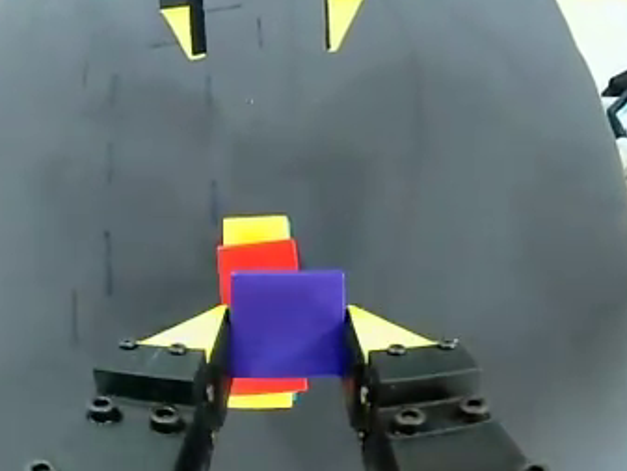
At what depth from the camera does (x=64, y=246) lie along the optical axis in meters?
0.261

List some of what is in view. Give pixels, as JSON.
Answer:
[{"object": "purple cube", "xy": [287, 324]}]

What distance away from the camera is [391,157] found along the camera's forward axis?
0.939ft

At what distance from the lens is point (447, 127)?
29.3cm

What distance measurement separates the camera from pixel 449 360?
0.281 feet

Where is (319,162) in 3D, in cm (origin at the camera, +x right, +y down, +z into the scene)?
(0.4, -5.3, 28.2)

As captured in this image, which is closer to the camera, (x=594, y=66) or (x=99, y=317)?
(x=99, y=317)

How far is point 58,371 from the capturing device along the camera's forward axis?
24.4 cm

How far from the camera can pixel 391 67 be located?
29.9 cm

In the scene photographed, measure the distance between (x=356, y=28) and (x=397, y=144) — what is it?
11.3 cm

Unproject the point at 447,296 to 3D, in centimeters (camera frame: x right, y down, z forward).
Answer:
(9.6, 4.7, 27.1)

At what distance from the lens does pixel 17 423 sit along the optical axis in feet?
0.760

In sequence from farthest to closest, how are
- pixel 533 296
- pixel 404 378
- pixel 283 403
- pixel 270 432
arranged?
pixel 533 296 > pixel 270 432 > pixel 283 403 > pixel 404 378

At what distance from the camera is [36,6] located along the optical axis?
11.64 inches

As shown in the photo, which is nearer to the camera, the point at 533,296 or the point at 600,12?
the point at 533,296

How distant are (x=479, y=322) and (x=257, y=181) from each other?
0.195 metres

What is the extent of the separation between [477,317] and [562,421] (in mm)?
138

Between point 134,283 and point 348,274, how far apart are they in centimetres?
15.2
